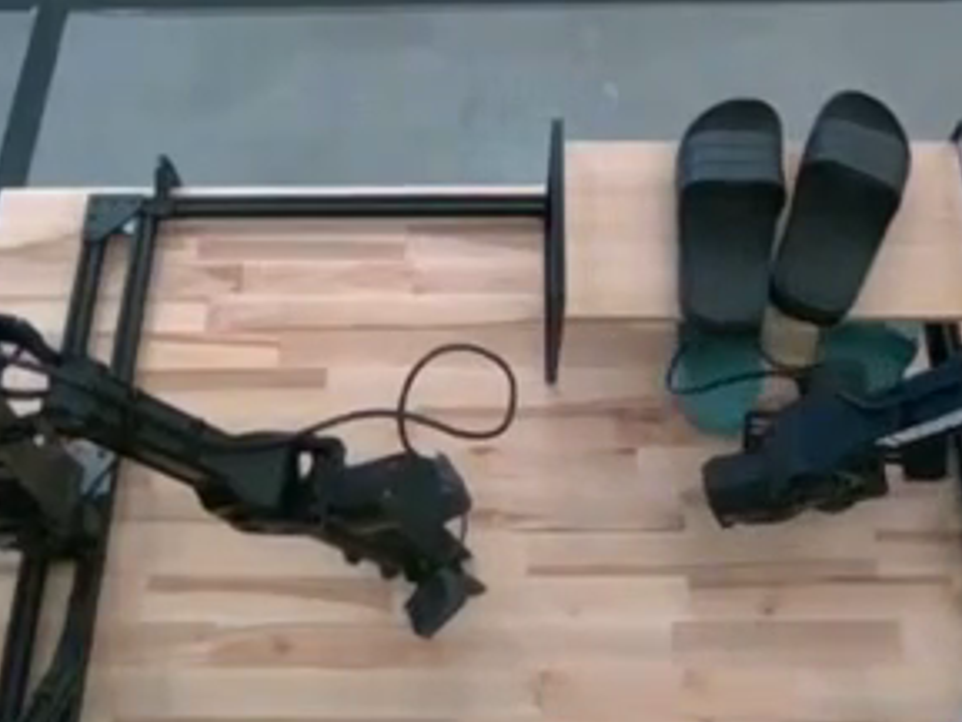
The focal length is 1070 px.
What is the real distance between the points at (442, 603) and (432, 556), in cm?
5.9
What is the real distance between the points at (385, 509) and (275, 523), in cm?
8.9
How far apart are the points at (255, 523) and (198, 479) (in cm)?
6.1
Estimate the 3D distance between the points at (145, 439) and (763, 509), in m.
0.503
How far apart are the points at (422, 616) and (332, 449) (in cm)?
16.1
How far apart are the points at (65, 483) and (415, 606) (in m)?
0.317
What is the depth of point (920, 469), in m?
0.956
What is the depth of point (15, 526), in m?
0.903
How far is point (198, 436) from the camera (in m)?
0.788
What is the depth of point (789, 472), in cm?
82.2
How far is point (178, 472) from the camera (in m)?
0.787
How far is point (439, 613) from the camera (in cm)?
89.0
